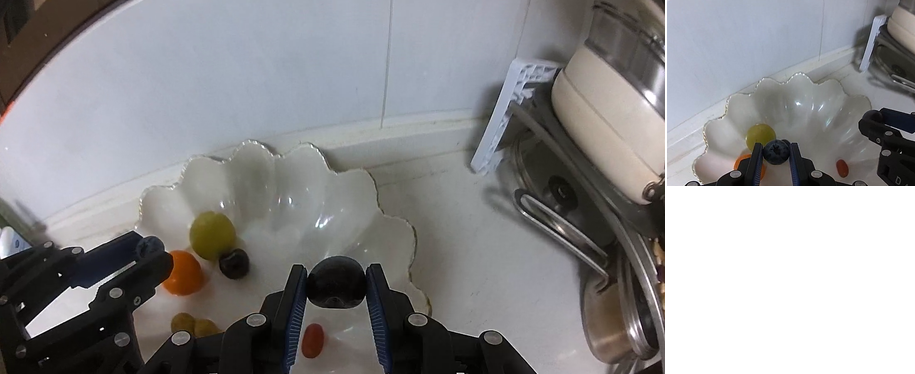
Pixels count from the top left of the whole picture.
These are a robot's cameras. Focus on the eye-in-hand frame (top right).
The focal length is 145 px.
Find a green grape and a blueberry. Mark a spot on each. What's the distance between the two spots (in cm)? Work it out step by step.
Green grape: at (760, 135), depth ≈ 21.1 cm
Blueberry: at (775, 152), depth ≈ 11.5 cm
Gap across the image ≈ 2.3 cm
Depth gap = 21.1 - 11.5 = 9.6 cm
Distance = √(gap across the image² + depth gap²) = √(2.3² + 9.6²) = 9.9 cm
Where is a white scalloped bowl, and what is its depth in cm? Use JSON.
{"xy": [800, 91], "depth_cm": 25.4}
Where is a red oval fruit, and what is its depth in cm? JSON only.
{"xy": [842, 168], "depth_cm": 19.4}
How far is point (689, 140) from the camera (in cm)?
23.4
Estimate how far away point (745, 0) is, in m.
0.146
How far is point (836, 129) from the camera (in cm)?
23.9
